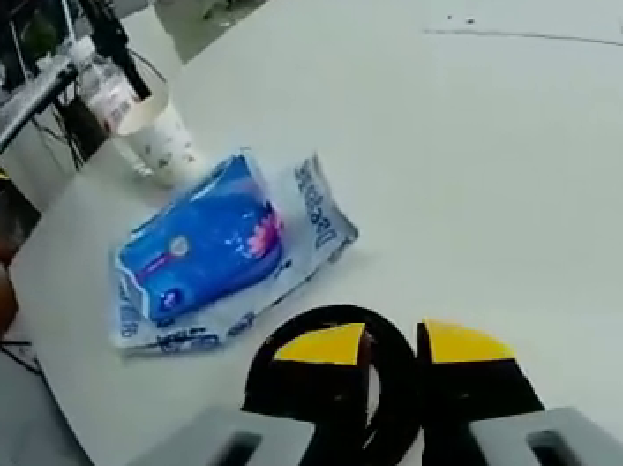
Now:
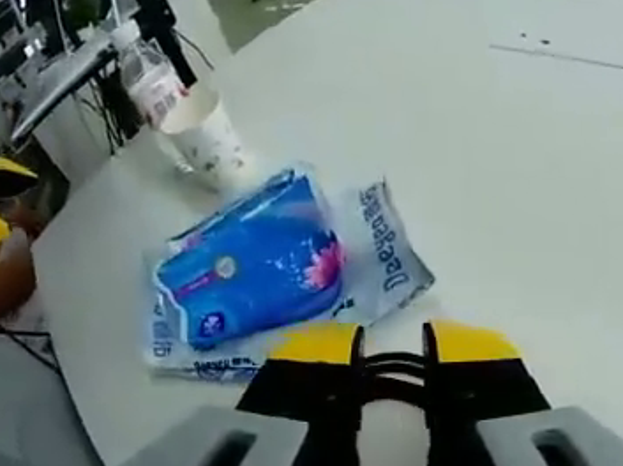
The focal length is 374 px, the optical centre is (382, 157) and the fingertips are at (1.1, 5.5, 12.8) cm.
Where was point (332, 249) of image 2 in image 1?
[270, 219]
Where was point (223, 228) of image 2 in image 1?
[175, 212]
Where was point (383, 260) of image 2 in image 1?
[314, 222]
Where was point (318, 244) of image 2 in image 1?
[258, 216]
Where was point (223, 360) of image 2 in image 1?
[181, 332]
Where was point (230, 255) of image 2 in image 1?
[182, 234]
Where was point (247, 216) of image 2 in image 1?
[196, 197]
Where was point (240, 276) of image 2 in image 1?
[193, 253]
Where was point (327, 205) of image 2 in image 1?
[263, 180]
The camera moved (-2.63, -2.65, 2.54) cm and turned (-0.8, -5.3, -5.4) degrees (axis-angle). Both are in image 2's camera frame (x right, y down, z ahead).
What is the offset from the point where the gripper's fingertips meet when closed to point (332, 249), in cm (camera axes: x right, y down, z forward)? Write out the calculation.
Same point in image 1: (270, 219)
Lens distortion: small
Corrected for the turn = (270, 219) rotated by (0.8, 5.3, 5.4) degrees = (302, 203)
Shift in y = 203 - 249 = -46 px
Pixels from centre = 203 - 157 = 46 px
Depth = (focal length * move down - pixels from centre * move ahead) / shift = (374 * (-2.65) - 46 * 2.54) / (-46) = (-991.1 - 116.84) / (-46) = -1107.94 / (-46) = 24.1 cm
Right of the camera ≈ -3.3 cm
Down from the camera ≈ 6.1 cm
From the fingertips = (right, down, depth) - fingertips = (-3.3, 6.1, 24.1) - (1.1, 5.5, 12.8) = (-4.4, 0.6, 11.3) cm
Between the fingers? no
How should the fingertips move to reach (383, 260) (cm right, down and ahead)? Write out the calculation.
Same point in image 1: (314, 222)
Lens distortion: small
Corrected for the turn = (314, 222) rotated by (0.8, 5.3, 5.4) degrees = (344, 211)
Shift in y = 211 - 260 = -49 px
Pixels from centre = 211 - 157 = 54 px
Depth = (focal length * move down - pixels from centre * move ahead) / shift = (374 * (-2.65) - 54 * 2.54) / (-49) = (-991.1 - 137.16) / (-49) = -1128.26 / (-49) = 23.0 cm
Right of the camera = (x - centre x) * depth / focal length = (383 - 382) * 23.0 / 374 = 0.1 cm
Down from the camera = (y - centre y) * depth / focal length = (260 - 157) * 23.0 / 374 = 6.3 cm
From the fingertips = (right, down, depth) - fingertips = (0.1, 6.3, 23.0) - (1.1, 5.5, 12.8) = (-1.0, 0.8, 10.2) cm
Between the fingers? no
